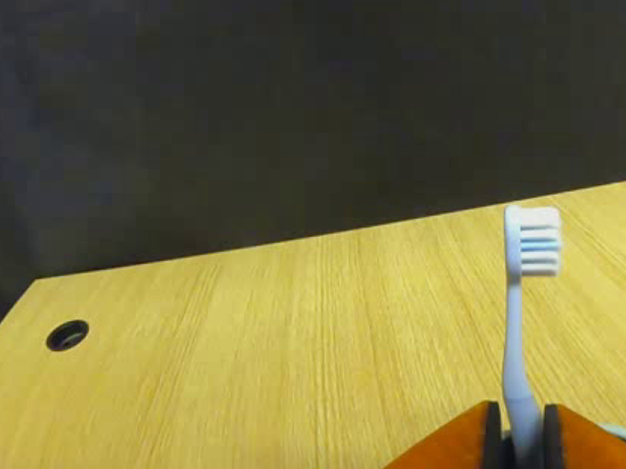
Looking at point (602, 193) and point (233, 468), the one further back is point (602, 193).
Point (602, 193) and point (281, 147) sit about 38 centimeters from each other.
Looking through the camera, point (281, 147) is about 50 centimeters away.
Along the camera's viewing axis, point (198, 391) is 36 centimeters out.
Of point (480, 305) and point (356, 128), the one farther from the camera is point (356, 128).
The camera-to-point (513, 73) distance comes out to 44 centimeters.
